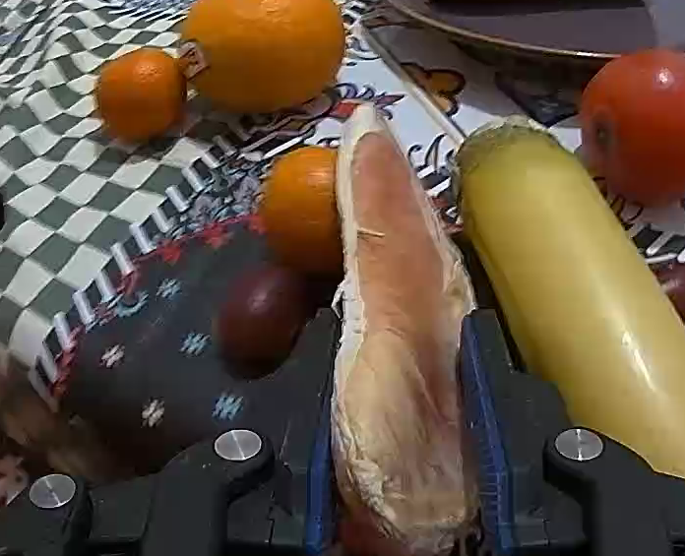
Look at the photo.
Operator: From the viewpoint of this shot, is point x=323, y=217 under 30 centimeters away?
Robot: yes
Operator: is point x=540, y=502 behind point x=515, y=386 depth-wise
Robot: no
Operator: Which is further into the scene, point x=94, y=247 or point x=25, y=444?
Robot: point x=25, y=444
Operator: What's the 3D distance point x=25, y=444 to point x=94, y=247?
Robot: around 10.2 centimeters
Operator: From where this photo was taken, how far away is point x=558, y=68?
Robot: around 23.1 centimeters
